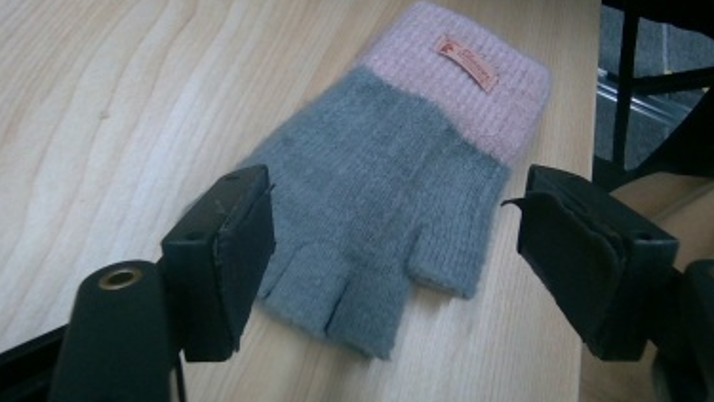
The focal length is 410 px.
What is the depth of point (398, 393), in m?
0.16
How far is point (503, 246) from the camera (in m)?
0.19
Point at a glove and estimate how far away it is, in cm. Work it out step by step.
Location: (398, 187)
Edge pixels: (272, 133), (494, 215)
Size in the image = √((494 - 272)² + (215 - 133)²) = 237 px
Real size ≈ 10.7 cm
Depth = focal length × real size / size in the image = 410 × 10.7 / 237 = 18.5 cm
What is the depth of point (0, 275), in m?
0.15
